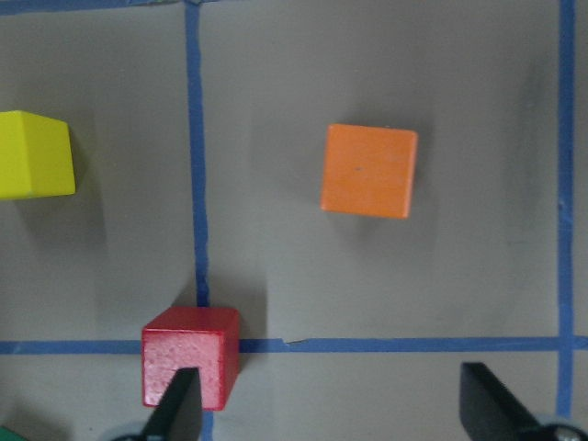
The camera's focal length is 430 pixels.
Left or right: which way must the jaws travel to line up with the red block?
a. left
b. right
Answer:
a
In the approach direction, what's the distance between the fingertips and the red block?
a. 51mm
b. 89mm
Answer:
b
